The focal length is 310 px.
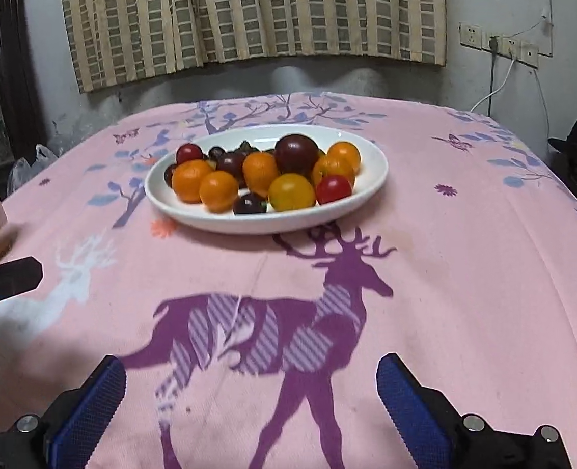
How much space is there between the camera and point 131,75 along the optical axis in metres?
1.019

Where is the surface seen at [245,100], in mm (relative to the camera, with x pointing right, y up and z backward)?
(-89, 306, -664)

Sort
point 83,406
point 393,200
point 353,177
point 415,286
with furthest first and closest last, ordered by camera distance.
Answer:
point 393,200 → point 353,177 → point 415,286 → point 83,406

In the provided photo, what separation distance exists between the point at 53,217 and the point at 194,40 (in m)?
0.773

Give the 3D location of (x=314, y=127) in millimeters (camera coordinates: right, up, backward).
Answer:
(38, 147, -412)

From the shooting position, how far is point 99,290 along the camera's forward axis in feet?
0.718

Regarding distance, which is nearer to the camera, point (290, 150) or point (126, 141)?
point (290, 150)

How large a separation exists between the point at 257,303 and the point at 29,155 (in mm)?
1651

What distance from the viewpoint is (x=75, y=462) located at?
5.3cm

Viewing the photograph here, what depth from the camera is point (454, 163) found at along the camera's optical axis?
37.8cm

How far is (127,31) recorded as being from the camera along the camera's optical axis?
36.48 inches

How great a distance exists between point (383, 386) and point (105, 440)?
0.481 ft

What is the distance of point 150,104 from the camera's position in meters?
1.147

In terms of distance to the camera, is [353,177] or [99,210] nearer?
[353,177]

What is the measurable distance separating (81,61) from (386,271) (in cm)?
143.7

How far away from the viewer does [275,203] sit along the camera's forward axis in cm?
26.2

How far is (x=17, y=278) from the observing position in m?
0.114

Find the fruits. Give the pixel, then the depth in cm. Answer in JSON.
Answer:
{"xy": [291, 192], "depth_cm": 25.7}
